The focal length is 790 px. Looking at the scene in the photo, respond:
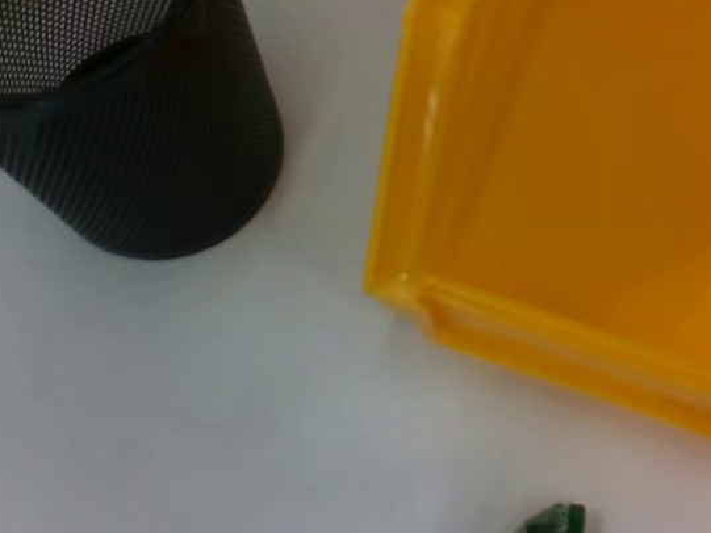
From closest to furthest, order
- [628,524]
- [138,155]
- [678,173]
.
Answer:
[138,155], [628,524], [678,173]

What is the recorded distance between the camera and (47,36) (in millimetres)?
242

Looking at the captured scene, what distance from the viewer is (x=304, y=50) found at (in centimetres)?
27.3

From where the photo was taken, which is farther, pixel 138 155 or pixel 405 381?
pixel 405 381

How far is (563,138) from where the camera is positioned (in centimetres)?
25.3

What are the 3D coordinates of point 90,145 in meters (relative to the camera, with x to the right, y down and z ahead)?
(-0.059, -0.027, 0.179)

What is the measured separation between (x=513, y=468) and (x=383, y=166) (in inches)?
4.28

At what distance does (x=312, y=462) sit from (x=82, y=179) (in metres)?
0.101

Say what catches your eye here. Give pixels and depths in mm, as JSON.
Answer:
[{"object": "trash can", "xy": [188, 142], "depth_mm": 198}]

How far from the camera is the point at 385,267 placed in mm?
178

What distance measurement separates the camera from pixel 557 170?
0.250 m

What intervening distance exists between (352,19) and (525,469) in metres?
0.159

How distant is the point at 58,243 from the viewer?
0.851 ft

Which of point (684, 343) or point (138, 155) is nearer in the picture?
point (138, 155)

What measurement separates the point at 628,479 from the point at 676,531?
0.017m

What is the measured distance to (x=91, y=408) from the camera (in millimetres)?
242

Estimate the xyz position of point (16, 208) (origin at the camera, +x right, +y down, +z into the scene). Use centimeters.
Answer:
(-11.1, -1.9, 26.5)

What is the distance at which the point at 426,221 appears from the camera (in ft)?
0.568
